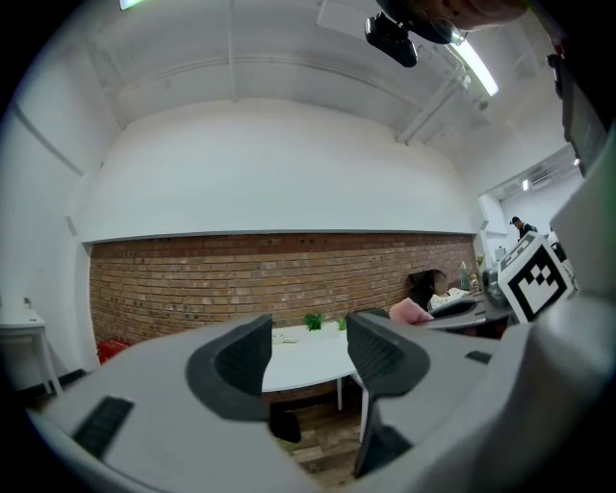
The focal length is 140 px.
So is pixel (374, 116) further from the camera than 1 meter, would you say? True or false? True
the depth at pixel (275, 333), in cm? 83.8 centimeters
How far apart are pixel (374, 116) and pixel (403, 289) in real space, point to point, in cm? 225.7 centimeters
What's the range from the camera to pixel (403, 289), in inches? 48.2 inches
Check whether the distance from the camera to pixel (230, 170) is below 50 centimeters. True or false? False
